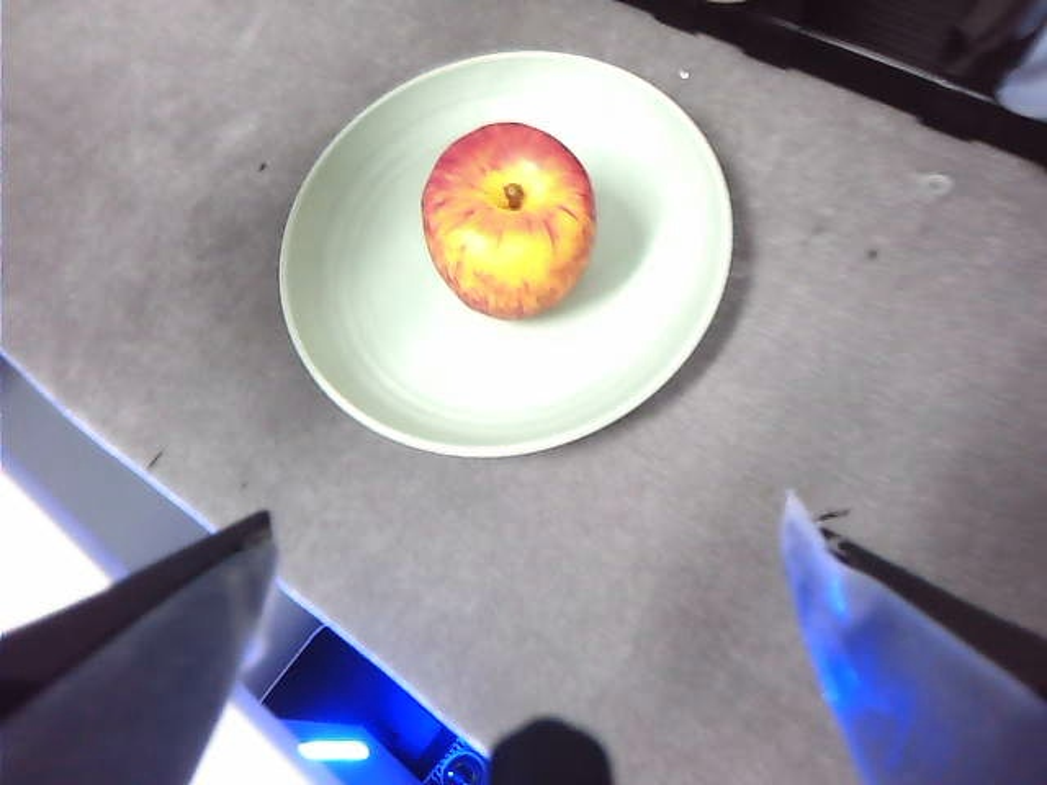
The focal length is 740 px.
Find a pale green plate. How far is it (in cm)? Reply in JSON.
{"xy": [452, 380], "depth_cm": 32.1}
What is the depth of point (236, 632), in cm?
8.9
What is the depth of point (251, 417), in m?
0.335
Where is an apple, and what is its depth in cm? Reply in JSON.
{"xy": [507, 197], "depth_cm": 27.9}
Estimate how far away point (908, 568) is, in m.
0.275
